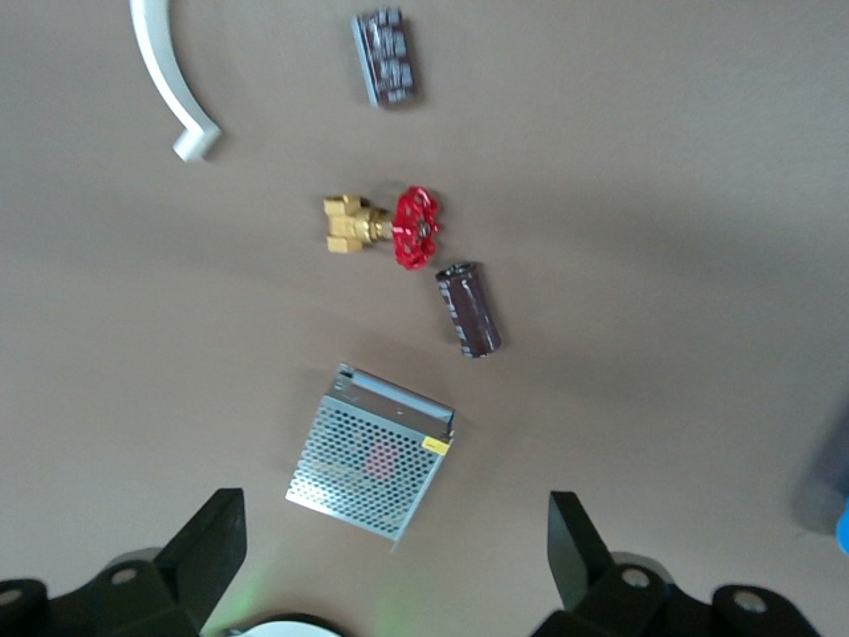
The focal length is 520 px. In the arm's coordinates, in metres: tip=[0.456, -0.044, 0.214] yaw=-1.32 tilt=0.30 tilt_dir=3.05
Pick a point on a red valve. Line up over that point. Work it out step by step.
Red valve: at (414, 226)
Spot straight below the gripper: (443, 307)
Error right in the image ≈ -0.016 m
Error up in the image ≈ 0.059 m
Image right, in the arm's axes = (cos(yaw), sin(yaw)) = (cos(-1.32), sin(-1.32)) = (0.248, -0.969)
Image up, in the arm's axes = (-sin(yaw), cos(yaw)) = (0.969, 0.248)
Move = error right × image right + error up × image up = -0.016 × (0.248, -0.969) + 0.059 × (0.969, 0.248) = (0.053, 0.030) m
Target = tip + move = (0.456, -0.044) + (0.053, 0.030) = (0.509, -0.014) m
Length of the move = √(0.053² + 0.030²) = 0.061 m
Lined up before moving (within 0.02 m)? 0.061 ≥ 0.02, so no
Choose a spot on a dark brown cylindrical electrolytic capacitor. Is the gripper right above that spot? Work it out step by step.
Dark brown cylindrical electrolytic capacitor: at (460, 288)
Spot straight below the gripper: (443, 307)
Error right in the image ≈ 0.012 m
Error up in the image ≈ 0.014 m
Image right, in the arm's axes = (cos(yaw), sin(yaw)) = (cos(-1.32), sin(-1.32)) = (0.248, -0.969)
Image up, in the arm's axes = (-sin(yaw), cos(yaw)) = (0.969, 0.248)
Move = error right × image right + error up × image up = 0.012 × (0.248, -0.969) + 0.014 × (0.969, 0.248) = (0.017, -0.008) m
Target = tip + move = (0.456, -0.044) + (0.017, -0.008) = (0.473, -0.052) m
Length of the move = √(0.017² + (-0.008)²) = 0.019 m
Lined up (within 0.02 m)? 0.019 < 0.02, so yes
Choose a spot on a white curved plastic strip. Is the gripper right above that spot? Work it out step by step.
White curved plastic strip: at (151, 23)
Spot straight below the gripper: (443, 307)
Error right in the image ≈ -0.172 m
Error up in the image ≈ 0.176 m
Image right, in the arm's axes = (cos(yaw), sin(yaw)) = (cos(-1.32), sin(-1.32)) = (0.248, -0.969)
Image up, in the arm's axes = (-sin(yaw), cos(yaw)) = (0.969, 0.248)
Move = error right × image right + error up × image up = -0.172 × (0.248, -0.969) + 0.176 × (0.969, 0.248) = (0.128, 0.210) m
Target = tip + move = (0.456, -0.044) + (0.128, 0.210) = (0.584, 0.166) m
Length of the move = √(0.128² + 0.210²) = 0.246 m
Lined up (within 0.02 m)? 0.246 ≥ 0.02, so no
